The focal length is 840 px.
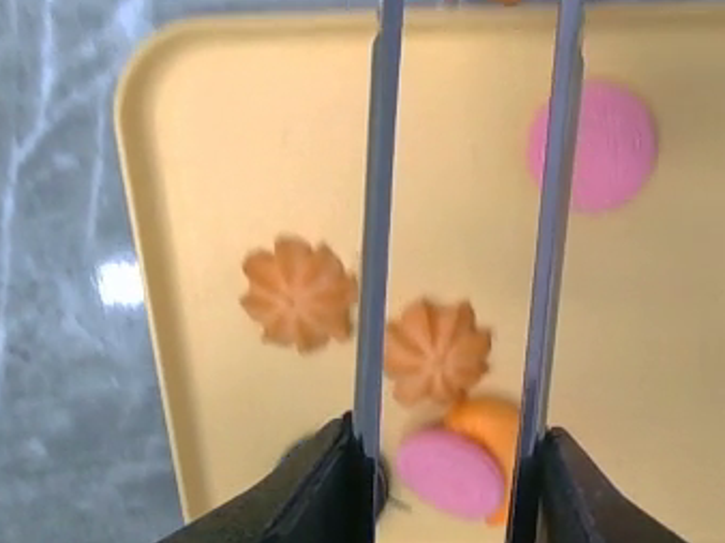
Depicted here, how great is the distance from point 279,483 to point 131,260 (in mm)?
231

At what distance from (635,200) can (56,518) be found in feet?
0.882

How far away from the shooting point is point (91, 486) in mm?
358

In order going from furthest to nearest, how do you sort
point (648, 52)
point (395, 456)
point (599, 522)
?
point (395, 456) > point (648, 52) > point (599, 522)

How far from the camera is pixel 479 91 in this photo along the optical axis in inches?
11.52

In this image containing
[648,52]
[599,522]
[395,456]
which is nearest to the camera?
[599,522]

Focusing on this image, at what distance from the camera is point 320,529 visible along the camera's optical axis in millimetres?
106

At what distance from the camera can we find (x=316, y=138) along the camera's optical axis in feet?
0.997

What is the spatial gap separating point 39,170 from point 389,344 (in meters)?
0.139

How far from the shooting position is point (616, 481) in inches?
12.86

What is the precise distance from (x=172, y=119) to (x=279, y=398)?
11.0 centimetres

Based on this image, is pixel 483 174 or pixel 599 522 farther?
pixel 483 174

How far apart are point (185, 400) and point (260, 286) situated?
0.058 m

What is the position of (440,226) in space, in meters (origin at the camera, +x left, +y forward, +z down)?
(-0.029, 0.307, -0.016)

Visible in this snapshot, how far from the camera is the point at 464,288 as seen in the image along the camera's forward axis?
31.2 cm

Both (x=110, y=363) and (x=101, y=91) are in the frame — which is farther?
(x=110, y=363)

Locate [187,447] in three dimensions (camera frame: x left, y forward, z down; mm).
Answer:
(68, 337, 69)

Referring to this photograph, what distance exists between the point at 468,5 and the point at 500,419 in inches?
5.80

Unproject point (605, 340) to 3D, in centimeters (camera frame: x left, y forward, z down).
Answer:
(-9.3, 31.1, 2.6)

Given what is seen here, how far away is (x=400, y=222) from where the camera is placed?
308 mm

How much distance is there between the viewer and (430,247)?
31.0cm

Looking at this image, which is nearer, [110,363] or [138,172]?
[138,172]

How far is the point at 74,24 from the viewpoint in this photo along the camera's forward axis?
30.7 cm
